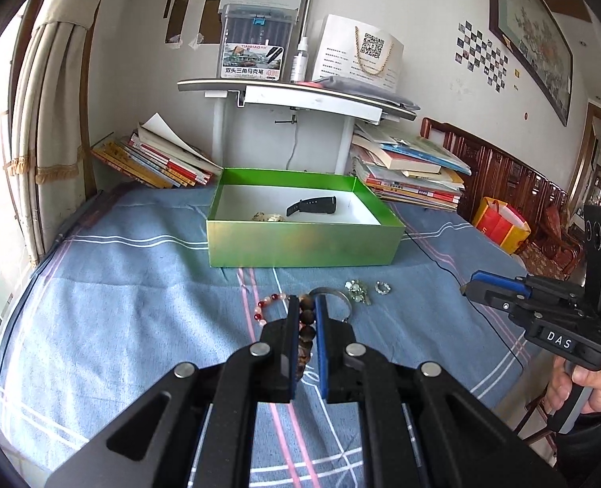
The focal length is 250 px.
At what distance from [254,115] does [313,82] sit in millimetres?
222

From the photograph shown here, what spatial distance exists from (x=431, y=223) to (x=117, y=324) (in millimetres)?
626

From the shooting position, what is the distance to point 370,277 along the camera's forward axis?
345 millimetres

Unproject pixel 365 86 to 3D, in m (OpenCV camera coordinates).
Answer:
(0.131, -0.320, 0.409)

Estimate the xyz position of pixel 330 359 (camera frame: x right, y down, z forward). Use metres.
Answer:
(0.010, 0.040, 0.077)

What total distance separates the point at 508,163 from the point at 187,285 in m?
1.55

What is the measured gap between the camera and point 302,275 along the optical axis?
1.085 feet

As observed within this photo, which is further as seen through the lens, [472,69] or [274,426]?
[472,69]

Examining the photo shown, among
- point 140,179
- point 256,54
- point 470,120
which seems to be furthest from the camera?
point 470,120

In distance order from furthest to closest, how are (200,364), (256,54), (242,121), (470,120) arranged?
1. (470,120)
2. (242,121)
3. (256,54)
4. (200,364)

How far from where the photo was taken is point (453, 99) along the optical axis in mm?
687

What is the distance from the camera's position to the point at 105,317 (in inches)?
8.28

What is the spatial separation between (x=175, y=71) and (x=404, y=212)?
2.257 feet

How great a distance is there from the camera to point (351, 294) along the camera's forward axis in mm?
306

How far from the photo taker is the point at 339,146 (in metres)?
0.69

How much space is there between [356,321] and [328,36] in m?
0.59

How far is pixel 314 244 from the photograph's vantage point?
1.054ft

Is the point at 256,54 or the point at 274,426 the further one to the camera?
the point at 256,54

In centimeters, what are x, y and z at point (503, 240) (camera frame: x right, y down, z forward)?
(82.7, -1.1, 74.4)

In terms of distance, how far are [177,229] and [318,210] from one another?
0.876 ft

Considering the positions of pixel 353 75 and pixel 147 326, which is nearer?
pixel 147 326

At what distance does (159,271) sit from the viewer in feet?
0.95

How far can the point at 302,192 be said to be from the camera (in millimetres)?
488
